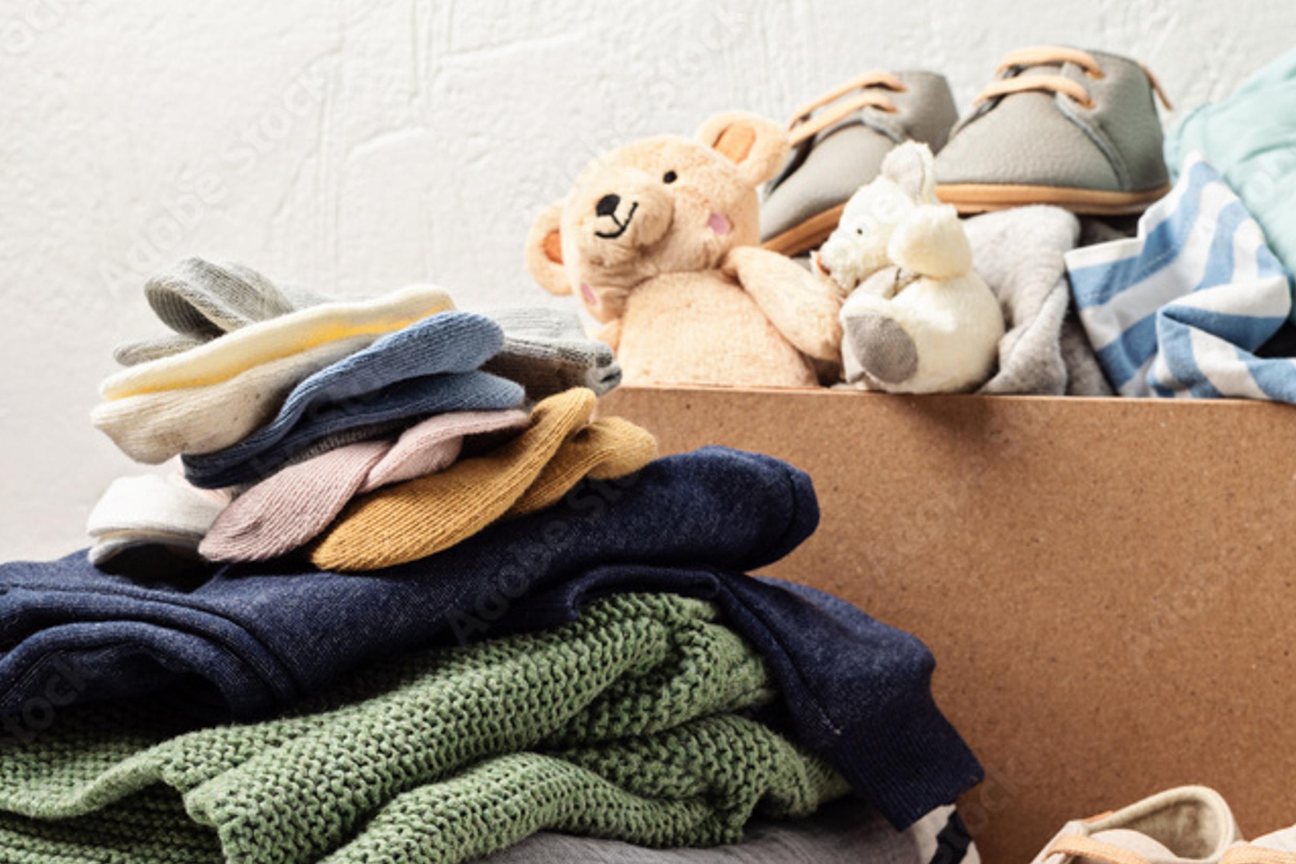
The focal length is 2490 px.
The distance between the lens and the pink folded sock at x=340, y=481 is 65.3 cm.
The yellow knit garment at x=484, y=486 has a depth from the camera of 66.5 cm.
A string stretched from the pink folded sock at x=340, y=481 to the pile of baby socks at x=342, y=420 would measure 1.9 cm.
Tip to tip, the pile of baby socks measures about 14.4 cm.
